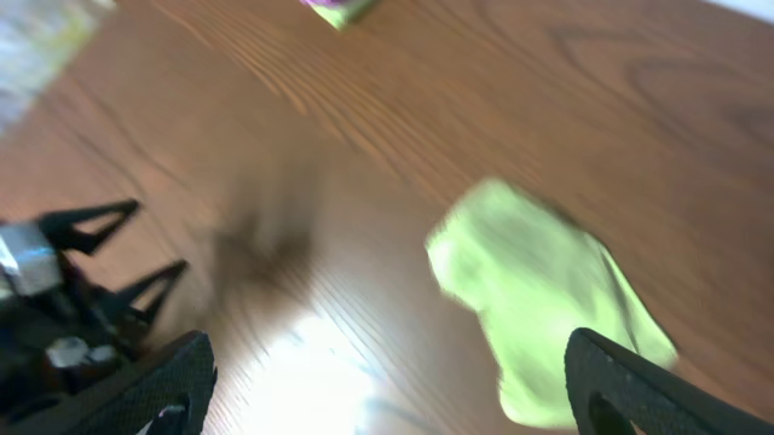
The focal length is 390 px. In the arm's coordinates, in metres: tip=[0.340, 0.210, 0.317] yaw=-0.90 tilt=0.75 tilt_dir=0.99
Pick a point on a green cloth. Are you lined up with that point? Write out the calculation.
Green cloth: pixel (523, 266)
Where the gripper would land if it went straight down: (475, 337)
Offset right in the image ≈ 0.052 m
Offset up in the image ≈ 0.069 m
Image right, in the arm's axes = (cos(yaw), sin(yaw)) = (cos(-0.90), sin(-0.90)) = (0.622, -0.783)
Image up, in the arm's axes = (-sin(yaw), cos(yaw)) = (0.783, 0.622)
Move = offset right × image right + offset up × image up = 0.052 × (0.622, -0.783) + 0.069 × (0.783, 0.622) = (0.086, 0.002) m
Target = tip + move = (0.340, 0.210) + (0.086, 0.002) = (0.426, 0.212) m
Distance to move = √(0.086² + 0.002²) = 0.086 m
Lined up (within 0.02 m)? 0.086 ≥ 0.02, so no
